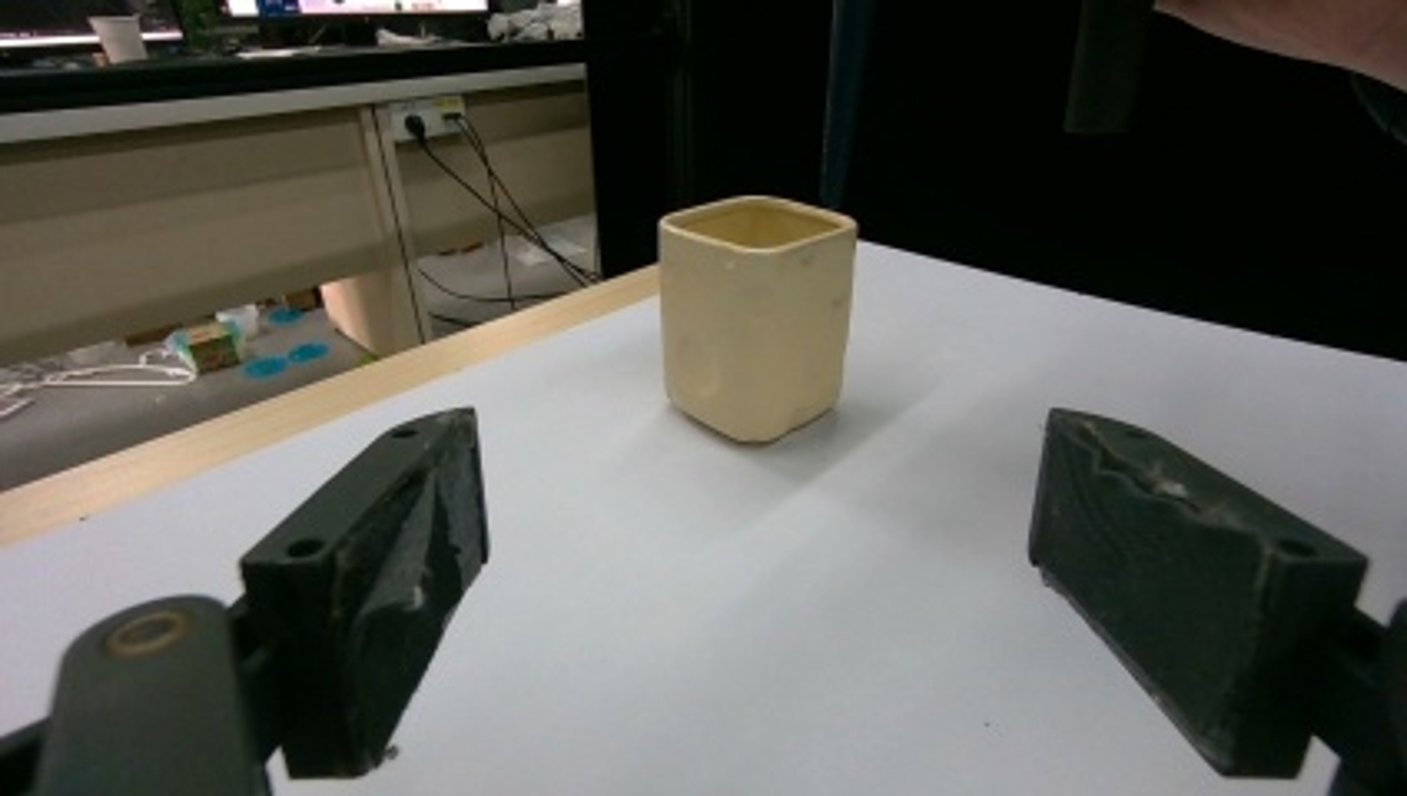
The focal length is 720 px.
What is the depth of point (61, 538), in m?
0.319
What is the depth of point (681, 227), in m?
0.378
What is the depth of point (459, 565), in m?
0.090
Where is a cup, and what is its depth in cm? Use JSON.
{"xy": [744, 276], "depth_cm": 33.5}
